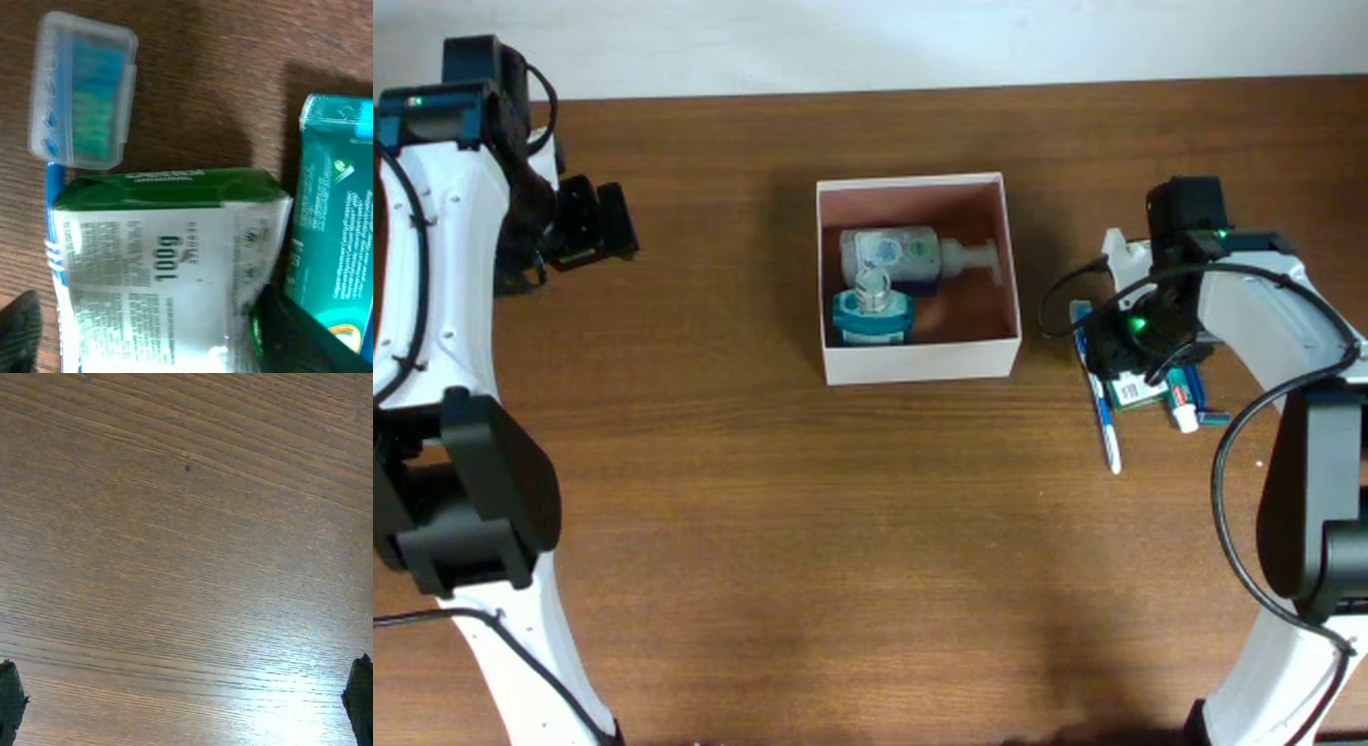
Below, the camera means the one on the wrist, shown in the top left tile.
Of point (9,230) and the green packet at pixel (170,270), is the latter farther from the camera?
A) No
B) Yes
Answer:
A) No
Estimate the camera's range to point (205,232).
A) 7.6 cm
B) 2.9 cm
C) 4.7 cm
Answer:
A) 7.6 cm
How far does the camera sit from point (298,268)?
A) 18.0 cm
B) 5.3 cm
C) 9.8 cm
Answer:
C) 9.8 cm
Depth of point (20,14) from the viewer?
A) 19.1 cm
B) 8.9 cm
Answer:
B) 8.9 cm
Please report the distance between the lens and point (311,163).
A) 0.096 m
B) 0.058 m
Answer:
A) 0.096 m
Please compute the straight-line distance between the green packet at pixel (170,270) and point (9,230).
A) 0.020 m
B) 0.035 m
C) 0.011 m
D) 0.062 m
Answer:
D) 0.062 m
